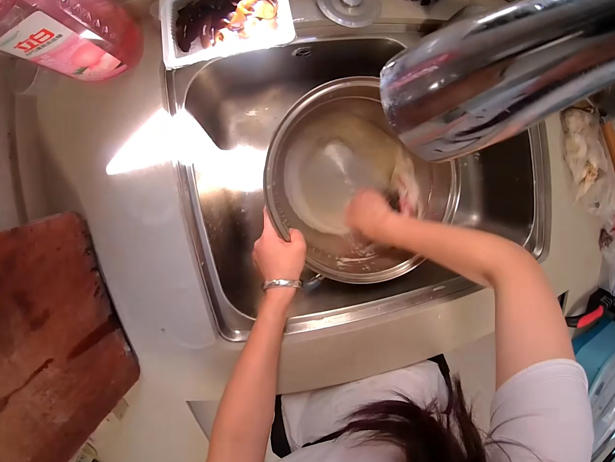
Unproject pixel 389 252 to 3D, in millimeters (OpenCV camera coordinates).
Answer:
(155, 42, 548)

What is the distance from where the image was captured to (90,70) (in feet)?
0.792

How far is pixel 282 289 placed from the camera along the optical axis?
0.379 meters

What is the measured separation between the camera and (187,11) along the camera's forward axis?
259 millimetres

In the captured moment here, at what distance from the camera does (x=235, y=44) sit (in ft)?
0.901

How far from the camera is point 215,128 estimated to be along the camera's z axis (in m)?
0.478

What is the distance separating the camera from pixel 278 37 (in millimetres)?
273

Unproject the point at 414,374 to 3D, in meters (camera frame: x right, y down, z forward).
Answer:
(0.175, 0.235, 0.421)

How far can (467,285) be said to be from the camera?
42.9 cm

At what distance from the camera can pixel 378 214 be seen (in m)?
0.472

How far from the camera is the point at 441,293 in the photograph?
43.0cm

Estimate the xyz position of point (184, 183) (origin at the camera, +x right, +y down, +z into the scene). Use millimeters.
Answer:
(-161, -60, 361)

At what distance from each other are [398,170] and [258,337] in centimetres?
39.5
